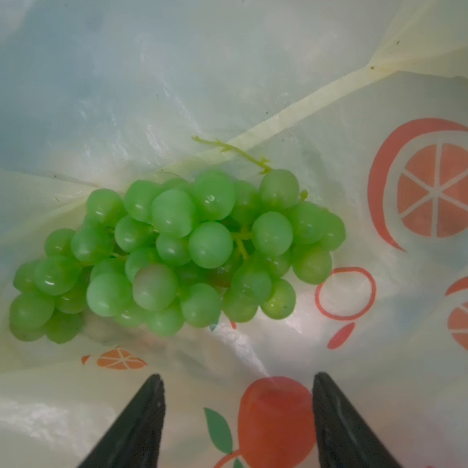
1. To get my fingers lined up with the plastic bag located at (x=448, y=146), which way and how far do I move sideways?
Right by 11.4 centimetres
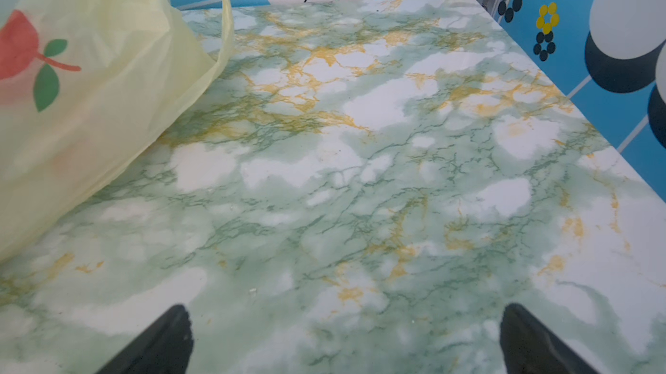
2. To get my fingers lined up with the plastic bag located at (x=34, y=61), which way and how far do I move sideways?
Left by 13.9 centimetres
